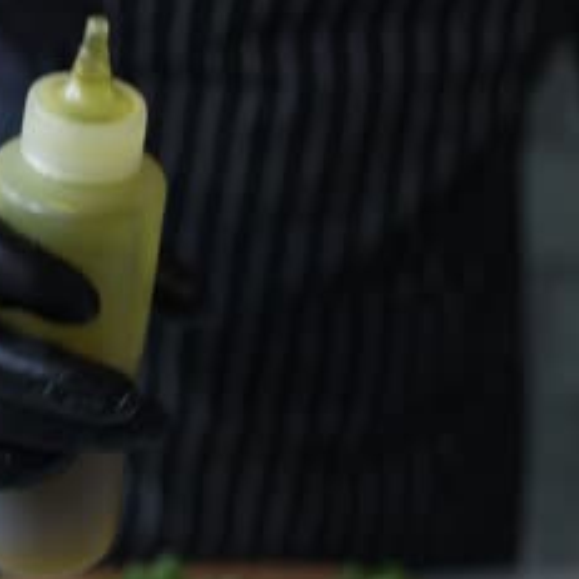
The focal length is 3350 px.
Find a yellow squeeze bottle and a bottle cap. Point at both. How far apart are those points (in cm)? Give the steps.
Yellow squeeze bottle: at (114, 249), depth ~ 119.2 cm
Bottle cap: at (83, 119), depth ~ 116.0 cm
Offset across the image ~ 4.3 cm
Depth offset = 119.2 - 116.0 = 3.2 cm
Straight-line distance = sqrt(offset across the image**2 + depth offset**2) = sqrt(4.3**2 + 3.2**2) = 5.4 cm
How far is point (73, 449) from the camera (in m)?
1.274
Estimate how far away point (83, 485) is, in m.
1.306
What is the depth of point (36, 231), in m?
1.196
